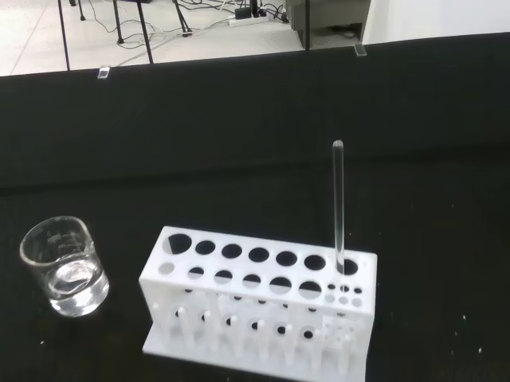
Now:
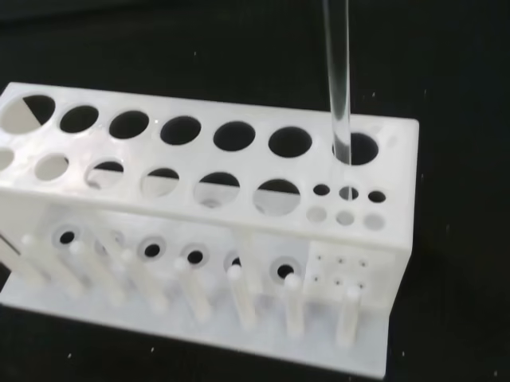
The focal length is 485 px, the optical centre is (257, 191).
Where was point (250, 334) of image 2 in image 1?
[290, 368]
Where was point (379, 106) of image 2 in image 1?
[358, 239]
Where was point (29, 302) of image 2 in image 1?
[161, 350]
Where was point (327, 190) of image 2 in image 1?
[334, 287]
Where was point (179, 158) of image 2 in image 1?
[260, 269]
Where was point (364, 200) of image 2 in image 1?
[352, 292]
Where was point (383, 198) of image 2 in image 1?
[361, 291]
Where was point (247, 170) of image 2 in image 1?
[294, 276]
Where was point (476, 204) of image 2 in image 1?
[414, 299]
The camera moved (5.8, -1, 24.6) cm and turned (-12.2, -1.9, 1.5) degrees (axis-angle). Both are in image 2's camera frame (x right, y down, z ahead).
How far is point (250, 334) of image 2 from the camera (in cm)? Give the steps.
Same point in image 1: (290, 368)
Lens distortion: small
Corrected for the turn = (290, 368) rotated by (12.2, 1.9, -1.5) degrees = (307, 257)
Parallax in y = 257 − 334 = -77 px
Pixels from centre = 257 − 191 = 66 px
Depth = (focal length × move down − pixels from centre × move ahead) ÷ parallax = (485 × (-1) − 66 × 24.6) ÷ (-77) = (-485 − 1623.6) ÷ (-77) = -2108.6 ÷ (-77) = 27.4 cm
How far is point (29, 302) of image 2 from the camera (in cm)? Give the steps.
Same point in image 1: (161, 350)
Lens distortion: small
Corrected for the turn = (161, 350) rotated by (12.2, 1.9, -1.5) degrees = (184, 243)
Parallax in x = 184 − 29 = 155 px
Pixels from centre = 184 − 257 = -73 px
Depth = (focal length × move right − pixels from centre × move ahead) ÷ parallax = (485 × 5.8 − (-73) × 24.6) ÷ 155 = (2813 − (-1795.8)) ÷ 155 = 4608.8 ÷ 155 = 29.7 cm
